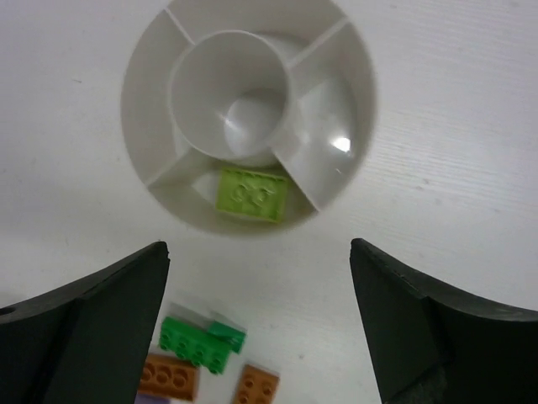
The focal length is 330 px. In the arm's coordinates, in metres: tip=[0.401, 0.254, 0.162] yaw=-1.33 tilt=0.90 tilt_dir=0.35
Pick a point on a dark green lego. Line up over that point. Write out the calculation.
Dark green lego: at (193, 345)
Going straight down, the gripper lands at: (287, 229)
Error right in the picture ≈ -0.078 m
Error up in the picture ≈ -0.095 m
Picture right, in the arm's axes = (cos(yaw), sin(yaw)) = (cos(-1.33), sin(-1.33)) = (0.238, -0.971)
Picture up, in the arm's axes = (-sin(yaw), cos(yaw)) = (0.971, 0.238)
Move = error right · picture right + error up · picture up = -0.078 · (0.238, -0.971) + (-0.095) · (0.971, 0.238) = (-0.111, 0.053) m
New position = tip + move = (0.401, 0.254) + (-0.111, 0.053) = (0.290, 0.307) m
Length of the move = √((-0.111)² + 0.053²) = 0.123 m
Lined up to begin with (within 0.02 m)? 0.123 ≥ 0.02, so no
